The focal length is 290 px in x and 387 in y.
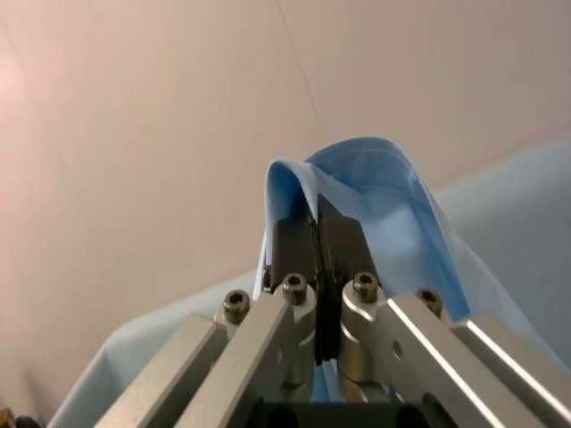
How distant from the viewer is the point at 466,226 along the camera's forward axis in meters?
0.463

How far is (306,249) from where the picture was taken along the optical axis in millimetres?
116

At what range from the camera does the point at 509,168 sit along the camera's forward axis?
455mm

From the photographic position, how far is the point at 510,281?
43.7cm

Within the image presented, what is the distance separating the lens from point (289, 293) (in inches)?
3.68
